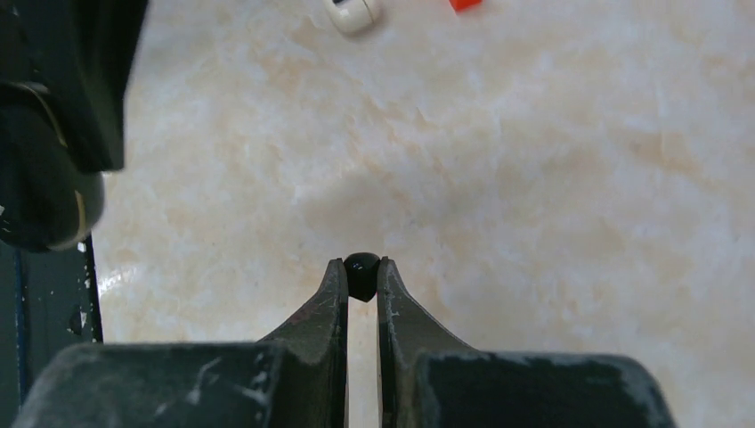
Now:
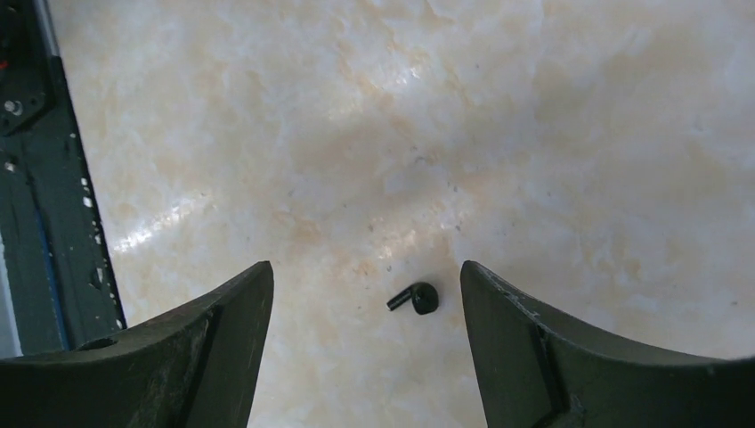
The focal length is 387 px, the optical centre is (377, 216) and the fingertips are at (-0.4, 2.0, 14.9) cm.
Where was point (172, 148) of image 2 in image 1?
[186, 202]
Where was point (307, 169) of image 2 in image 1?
[318, 226]
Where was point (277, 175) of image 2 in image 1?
[289, 229]
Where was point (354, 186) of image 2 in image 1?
[359, 241]
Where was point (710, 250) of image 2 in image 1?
[620, 292]
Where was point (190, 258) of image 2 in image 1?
[192, 301]
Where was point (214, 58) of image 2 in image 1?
[237, 132]
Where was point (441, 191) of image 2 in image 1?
[430, 247]
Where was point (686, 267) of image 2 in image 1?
[607, 304]
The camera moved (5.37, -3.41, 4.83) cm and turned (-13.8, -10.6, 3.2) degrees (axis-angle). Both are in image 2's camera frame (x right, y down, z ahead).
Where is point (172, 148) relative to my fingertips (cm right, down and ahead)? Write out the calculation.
Same point in image 1: (186, 202)
Lens distortion: small
With the camera's turn undone = (186, 202) rotated by (13.8, 10.6, -3.2) degrees = (261, 119)
Shift in x = 261 − 172 = 89 px
Pixels from centre = 261 − 377 = -116 px
Depth = (focal length × move right − pixels from centre × move ahead) ÷ shift = (387 × 5.37 − (-116) × 4.83) ÷ 89 = (2078.19 − (-560.28)) ÷ 89 = 2638.47 ÷ 89 = 29.6 cm
Right of the camera ≈ -15.9 cm
Down from the camera ≈ -5.3 cm
Offset = (right, down, depth) − fingertips = (-15.9, -5.3, 29.6) − (-0.4, 2.0, 14.9) = (-15.5, -7.3, 14.7) cm
Between the fingers? no
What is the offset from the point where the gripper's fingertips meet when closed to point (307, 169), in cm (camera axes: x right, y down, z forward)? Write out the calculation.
Same point in image 1: (318, 226)
Lens distortion: small
With the camera's turn undone = (318, 226) rotated by (13.8, 10.6, -3.2) degrees = (388, 133)
Shift in x = 388 − 307 = 81 px
Pixels from centre = 388 − 377 = 11 px
Depth = (focal length × move right − pixels from centre × move ahead) ÷ shift = (387 × 5.37 − 11 × 4.83) ÷ 81 = (2078.19 − 53.13) ÷ 81 = 2025.06 ÷ 81 = 25.0 cm
Right of the camera = (x − centre x) × depth ÷ focal length = (307 − 377) × 25.0 ÷ 387 = -4.5 cm
Down from the camera = (y − centre y) × depth ÷ focal length = (169 − 216) × 25.0 ÷ 387 = -3.0 cm
Offset = (right, down, depth) − fingertips = (-4.5, -3.0, 25.0) − (-0.4, 2.0, 14.9) = (-4.1, -5.0, 10.1) cm
Between the fingers? no
